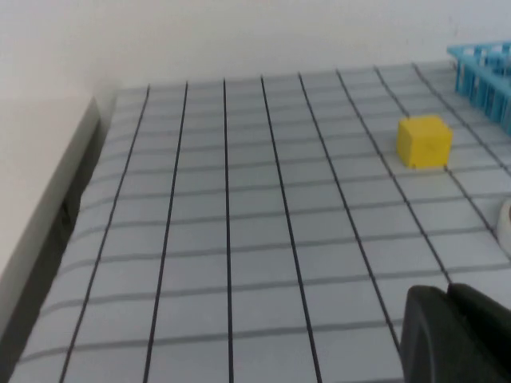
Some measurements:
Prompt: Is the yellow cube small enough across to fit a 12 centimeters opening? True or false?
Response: True

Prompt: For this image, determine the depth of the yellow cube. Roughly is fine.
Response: 43 centimeters

